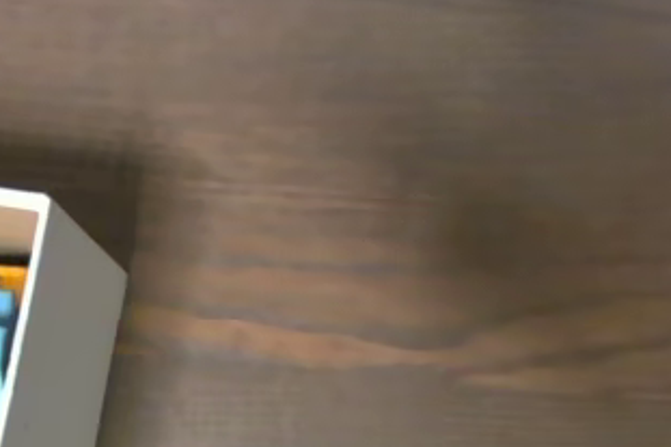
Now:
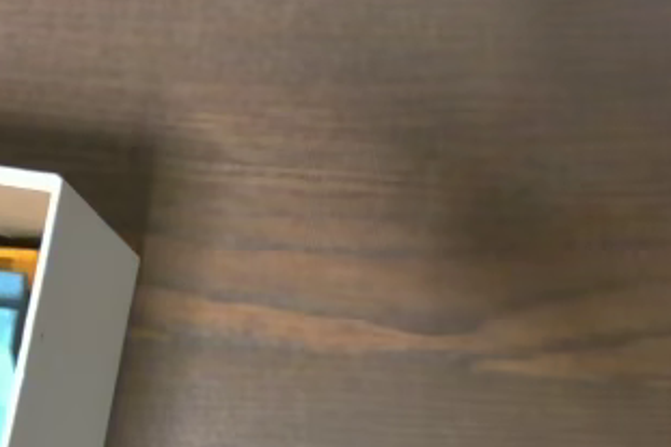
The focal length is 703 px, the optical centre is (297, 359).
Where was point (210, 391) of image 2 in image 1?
[198, 407]
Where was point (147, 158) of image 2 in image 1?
[135, 176]
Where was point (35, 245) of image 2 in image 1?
[24, 262]
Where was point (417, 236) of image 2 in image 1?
[402, 252]
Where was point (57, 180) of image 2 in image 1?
[45, 199]
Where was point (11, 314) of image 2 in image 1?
[0, 331]
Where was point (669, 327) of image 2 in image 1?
[650, 341]
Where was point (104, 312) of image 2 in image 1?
[92, 328]
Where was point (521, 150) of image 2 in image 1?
[503, 167]
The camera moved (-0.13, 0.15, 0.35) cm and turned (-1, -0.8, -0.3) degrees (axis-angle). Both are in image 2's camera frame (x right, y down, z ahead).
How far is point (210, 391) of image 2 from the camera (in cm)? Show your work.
Same point in image 1: (198, 407)
Lens distortion: small
With the camera's turn undone = (198, 407) rotated by (1, 0.8, 0.3) degrees = (208, 394)
Parallax in y = 394 - 391 = 3 px, too small to triangulate
Estimated depth ≈ 32.1 cm
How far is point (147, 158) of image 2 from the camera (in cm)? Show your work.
Same point in image 1: (135, 176)
Lens distortion: small
With the camera's turn undone = (135, 176) rotated by (1, 0.8, 0.3) degrees = (146, 163)
Parallax in y = 163 - 158 = 5 px, too small to triangulate
Estimated depth ≈ 33.8 cm
